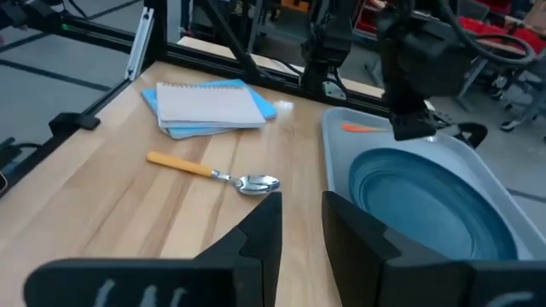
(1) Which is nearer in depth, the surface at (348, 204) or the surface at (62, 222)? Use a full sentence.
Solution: In the comparison between the surface at (348, 204) and the surface at (62, 222), the closer to the camera is the surface at (348, 204).
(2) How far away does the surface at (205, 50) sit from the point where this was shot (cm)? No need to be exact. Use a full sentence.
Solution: Relative to the camera, the surface at (205, 50) sits at a depth of 65 centimeters.
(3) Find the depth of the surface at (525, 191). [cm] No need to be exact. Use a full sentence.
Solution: The depth of the surface at (525, 191) is 211 centimeters.
